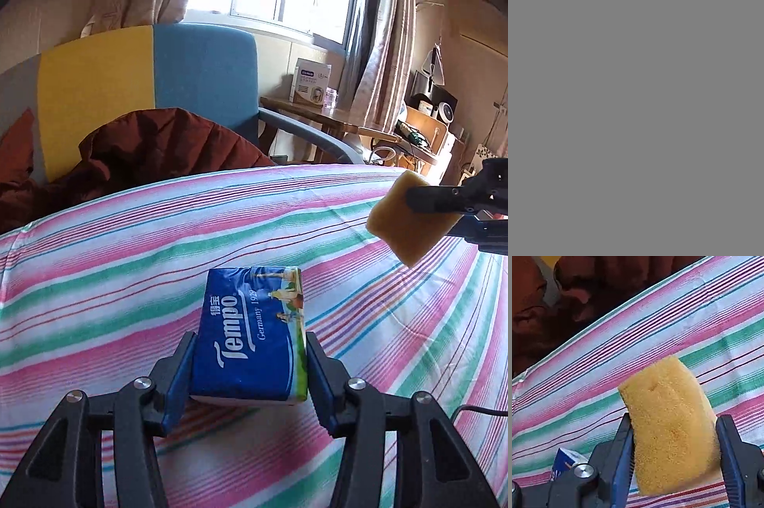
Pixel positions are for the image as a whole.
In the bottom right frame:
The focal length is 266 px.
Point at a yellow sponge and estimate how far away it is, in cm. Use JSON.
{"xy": [671, 431], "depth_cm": 9.7}
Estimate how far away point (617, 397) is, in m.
0.257
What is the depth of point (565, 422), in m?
0.279
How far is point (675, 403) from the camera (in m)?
0.104
